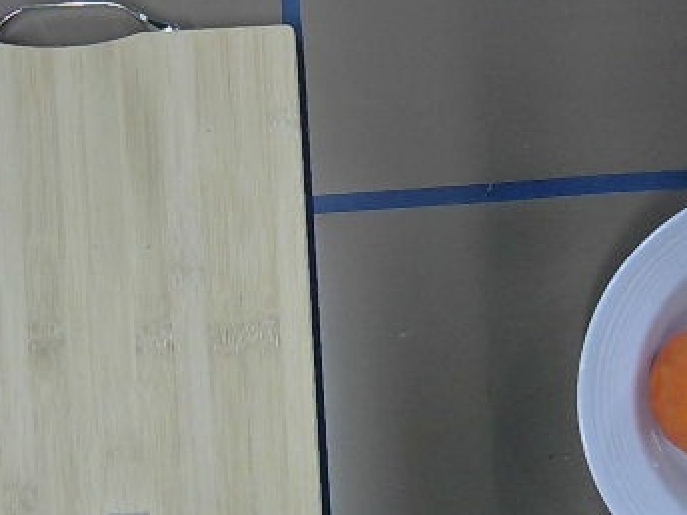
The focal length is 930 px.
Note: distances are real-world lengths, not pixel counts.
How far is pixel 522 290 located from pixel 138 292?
0.683 feet

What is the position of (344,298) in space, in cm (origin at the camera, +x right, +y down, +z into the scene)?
(0.0, 2.2, 50.8)

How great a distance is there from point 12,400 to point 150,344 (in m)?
0.081

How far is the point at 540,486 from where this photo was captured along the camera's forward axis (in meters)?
0.515

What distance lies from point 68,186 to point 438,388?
228 millimetres

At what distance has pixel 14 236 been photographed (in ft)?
1.628

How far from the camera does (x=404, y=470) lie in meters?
0.514

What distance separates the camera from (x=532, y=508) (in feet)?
1.693

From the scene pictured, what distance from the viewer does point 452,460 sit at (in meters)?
0.514

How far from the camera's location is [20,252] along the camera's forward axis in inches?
19.55

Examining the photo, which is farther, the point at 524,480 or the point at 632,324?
the point at 524,480

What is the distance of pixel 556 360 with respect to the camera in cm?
51.1

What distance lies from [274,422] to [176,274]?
9.6 centimetres

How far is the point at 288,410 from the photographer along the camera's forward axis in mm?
503

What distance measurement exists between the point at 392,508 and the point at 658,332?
17.2 centimetres

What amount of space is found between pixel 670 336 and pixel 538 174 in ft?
0.359

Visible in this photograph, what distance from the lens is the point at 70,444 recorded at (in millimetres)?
502

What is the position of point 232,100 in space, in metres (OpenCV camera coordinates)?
(-0.059, -0.084, 0.493)

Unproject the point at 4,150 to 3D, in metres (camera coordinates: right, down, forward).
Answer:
(-0.182, -0.057, 0.494)
